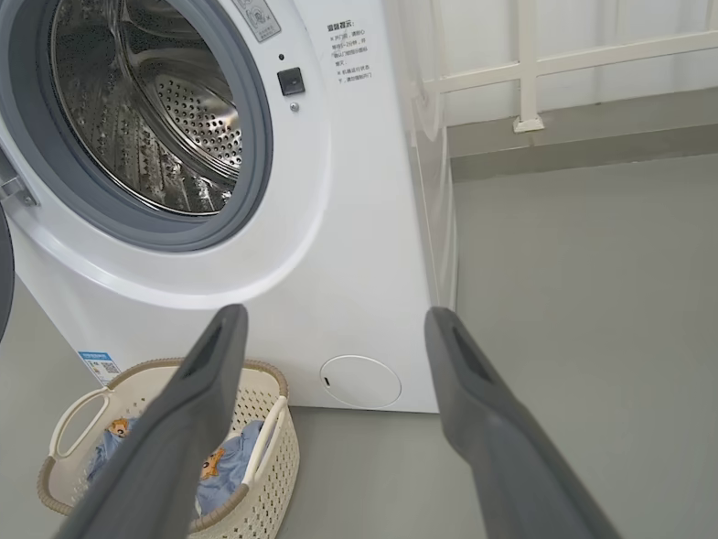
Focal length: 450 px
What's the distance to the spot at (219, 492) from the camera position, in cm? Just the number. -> 49.9
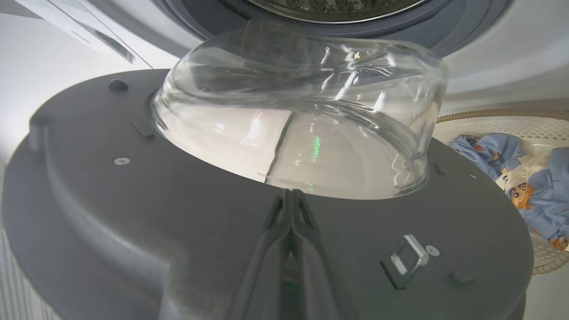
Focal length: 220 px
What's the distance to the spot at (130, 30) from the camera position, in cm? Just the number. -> 25.6
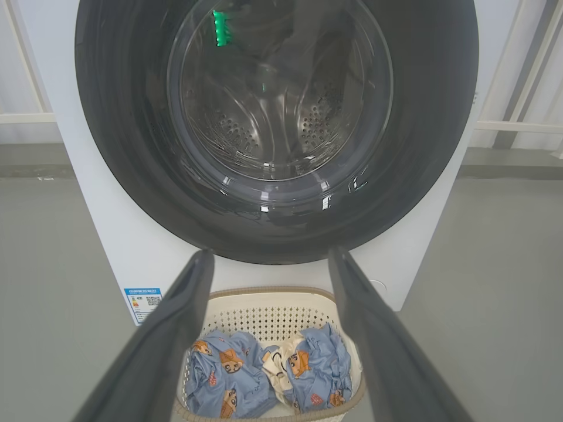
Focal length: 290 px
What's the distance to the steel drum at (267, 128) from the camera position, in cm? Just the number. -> 44.3
